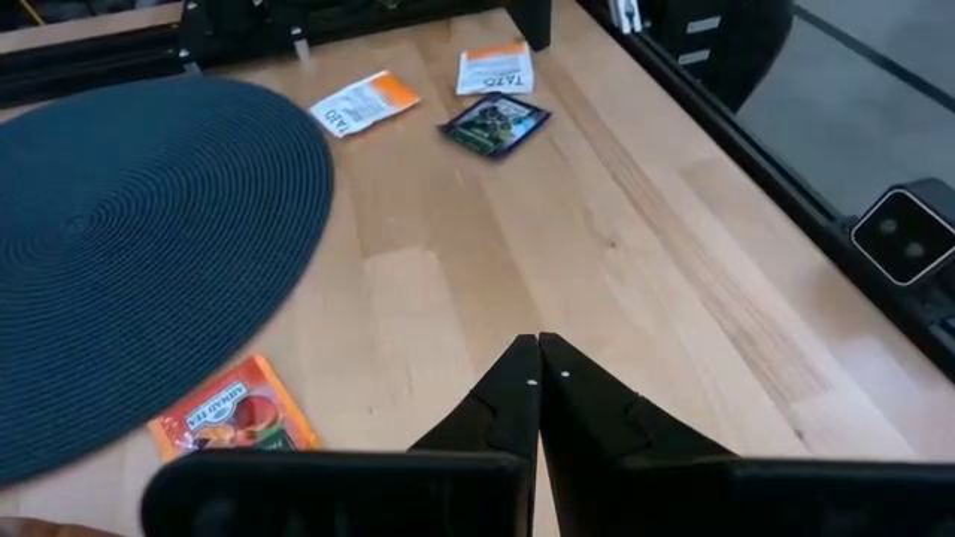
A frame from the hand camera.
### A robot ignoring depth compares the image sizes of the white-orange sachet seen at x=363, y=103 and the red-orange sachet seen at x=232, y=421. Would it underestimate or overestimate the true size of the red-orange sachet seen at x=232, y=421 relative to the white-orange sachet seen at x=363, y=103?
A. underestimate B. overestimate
B.

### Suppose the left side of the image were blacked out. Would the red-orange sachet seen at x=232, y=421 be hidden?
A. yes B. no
A.

